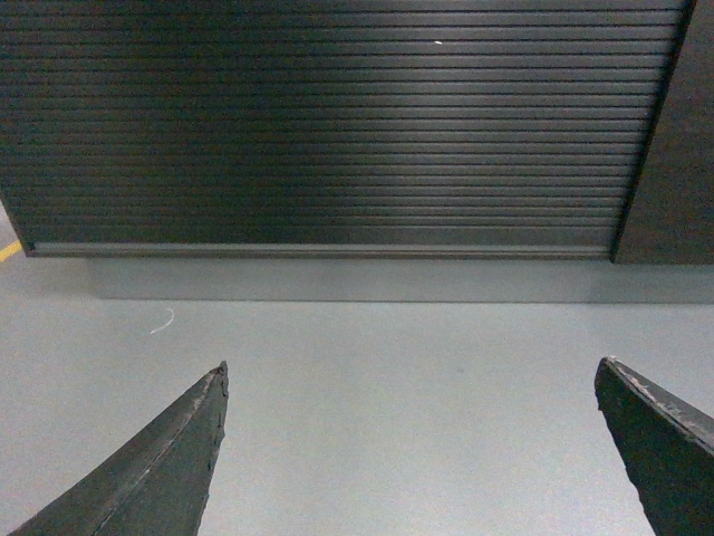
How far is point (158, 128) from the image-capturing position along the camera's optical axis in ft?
2.864

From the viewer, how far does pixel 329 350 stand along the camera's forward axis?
0.948 metres

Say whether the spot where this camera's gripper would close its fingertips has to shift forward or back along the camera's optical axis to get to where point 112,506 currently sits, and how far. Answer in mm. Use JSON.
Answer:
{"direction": "back", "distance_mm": 38}

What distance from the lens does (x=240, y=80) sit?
83.3cm

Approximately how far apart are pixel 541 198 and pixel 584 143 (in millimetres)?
131

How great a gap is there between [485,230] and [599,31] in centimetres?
41.3

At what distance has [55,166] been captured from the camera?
91.7 cm

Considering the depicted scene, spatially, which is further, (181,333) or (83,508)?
(181,333)

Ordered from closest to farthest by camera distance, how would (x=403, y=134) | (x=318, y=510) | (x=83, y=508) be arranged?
(x=83, y=508) < (x=318, y=510) < (x=403, y=134)

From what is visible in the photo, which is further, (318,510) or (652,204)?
(652,204)

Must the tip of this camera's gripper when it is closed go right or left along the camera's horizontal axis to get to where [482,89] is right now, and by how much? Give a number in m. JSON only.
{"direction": "right", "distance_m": 0.204}

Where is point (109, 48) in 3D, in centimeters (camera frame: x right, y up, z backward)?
(-46.0, 40.9, -79.8)

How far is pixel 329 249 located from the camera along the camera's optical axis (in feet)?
3.293

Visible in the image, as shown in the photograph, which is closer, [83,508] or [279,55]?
[83,508]

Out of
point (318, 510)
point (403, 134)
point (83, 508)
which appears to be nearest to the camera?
point (83, 508)

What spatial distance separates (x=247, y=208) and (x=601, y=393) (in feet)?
3.021

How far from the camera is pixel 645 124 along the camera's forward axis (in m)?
0.877

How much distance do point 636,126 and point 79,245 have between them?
121.4 centimetres

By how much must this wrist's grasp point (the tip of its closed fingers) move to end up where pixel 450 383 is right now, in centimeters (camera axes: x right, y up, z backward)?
(15.4, -18.5, -77.0)

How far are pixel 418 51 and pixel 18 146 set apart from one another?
32.14 inches

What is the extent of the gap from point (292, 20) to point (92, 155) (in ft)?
1.603

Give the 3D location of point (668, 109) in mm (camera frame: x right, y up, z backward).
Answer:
(567, 312, -835)

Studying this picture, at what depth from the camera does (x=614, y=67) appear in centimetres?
81.9

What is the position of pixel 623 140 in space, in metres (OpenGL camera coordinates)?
(0.515, 0.274, -0.893)

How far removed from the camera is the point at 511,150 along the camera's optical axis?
89.9cm

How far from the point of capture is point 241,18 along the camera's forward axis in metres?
0.781

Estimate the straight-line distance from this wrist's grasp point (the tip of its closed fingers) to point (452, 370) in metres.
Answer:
0.832
